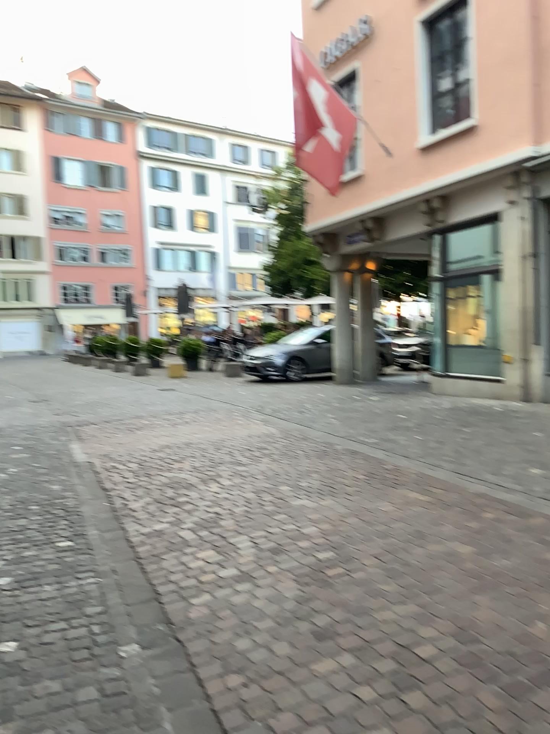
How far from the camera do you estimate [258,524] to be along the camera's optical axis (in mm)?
4082

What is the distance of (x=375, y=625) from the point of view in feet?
8.60

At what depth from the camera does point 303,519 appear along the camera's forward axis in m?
4.14

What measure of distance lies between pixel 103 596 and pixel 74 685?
32.6 inches

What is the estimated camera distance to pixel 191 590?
314 centimetres

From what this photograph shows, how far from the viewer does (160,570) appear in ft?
11.3

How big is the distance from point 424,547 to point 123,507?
2.38 meters

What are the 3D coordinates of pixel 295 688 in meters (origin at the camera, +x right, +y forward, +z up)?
(0.08, 2.22, -1.20)

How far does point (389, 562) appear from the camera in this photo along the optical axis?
3.30 meters

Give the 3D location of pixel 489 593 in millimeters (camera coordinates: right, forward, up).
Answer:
(1012, 2855, -1098)

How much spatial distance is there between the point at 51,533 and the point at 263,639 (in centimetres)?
219

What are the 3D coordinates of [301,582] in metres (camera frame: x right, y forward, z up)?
(0.14, 3.13, -1.14)

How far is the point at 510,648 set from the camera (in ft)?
7.80

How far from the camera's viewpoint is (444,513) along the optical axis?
13.5 feet

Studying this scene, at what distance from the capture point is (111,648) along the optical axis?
8.57 feet
